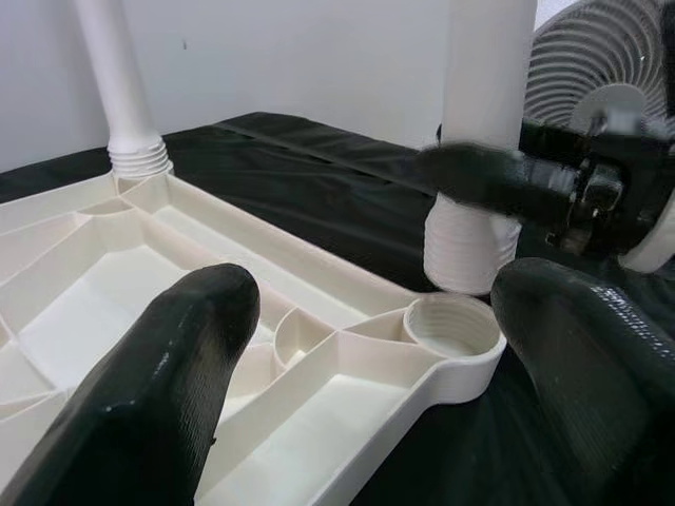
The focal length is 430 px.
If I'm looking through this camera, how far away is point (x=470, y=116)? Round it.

0.18 metres

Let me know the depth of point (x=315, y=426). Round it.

0.18 metres

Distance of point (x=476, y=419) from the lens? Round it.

0.20 metres

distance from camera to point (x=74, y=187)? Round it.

0.32 metres

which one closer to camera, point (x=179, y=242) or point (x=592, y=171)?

point (x=592, y=171)

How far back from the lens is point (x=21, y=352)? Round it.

0.24 metres

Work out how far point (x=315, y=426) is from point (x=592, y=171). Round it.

0.15 metres

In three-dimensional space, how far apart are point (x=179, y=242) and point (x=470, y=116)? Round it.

0.21 metres

